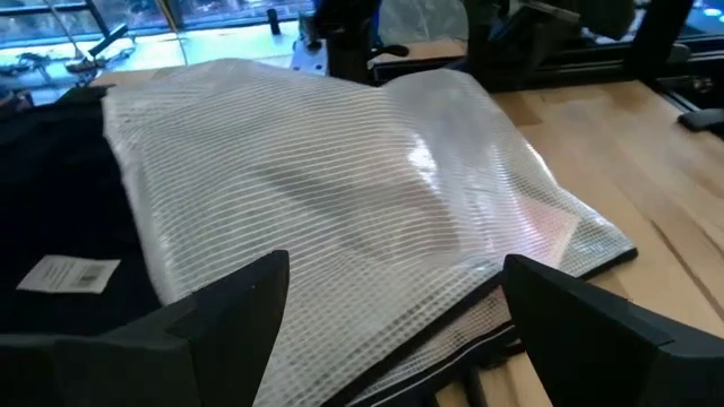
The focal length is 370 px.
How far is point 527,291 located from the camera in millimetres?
92

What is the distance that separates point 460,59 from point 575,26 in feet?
0.481

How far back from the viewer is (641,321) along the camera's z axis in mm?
64

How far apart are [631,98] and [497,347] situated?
0.383 m

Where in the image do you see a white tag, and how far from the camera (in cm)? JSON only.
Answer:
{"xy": [68, 273], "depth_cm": 29.1}

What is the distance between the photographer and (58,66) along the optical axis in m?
2.549

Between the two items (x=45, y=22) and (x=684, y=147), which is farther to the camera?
(x=45, y=22)

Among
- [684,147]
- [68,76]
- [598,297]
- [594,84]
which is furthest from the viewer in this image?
[68,76]

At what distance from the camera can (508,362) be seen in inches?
8.75

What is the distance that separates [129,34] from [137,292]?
10.772ft

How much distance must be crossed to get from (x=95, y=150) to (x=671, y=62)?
64.2 cm

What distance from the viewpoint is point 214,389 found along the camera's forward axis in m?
0.065

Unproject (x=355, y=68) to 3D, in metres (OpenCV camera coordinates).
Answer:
(-0.011, -0.160, 0.423)

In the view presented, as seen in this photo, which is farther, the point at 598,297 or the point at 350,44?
the point at 350,44

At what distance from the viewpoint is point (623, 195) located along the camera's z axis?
31.7cm

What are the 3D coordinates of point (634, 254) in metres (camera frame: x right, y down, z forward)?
(0.198, 0.035, 0.267)

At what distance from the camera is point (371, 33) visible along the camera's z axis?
16.10 inches

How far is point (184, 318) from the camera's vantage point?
6.4 centimetres
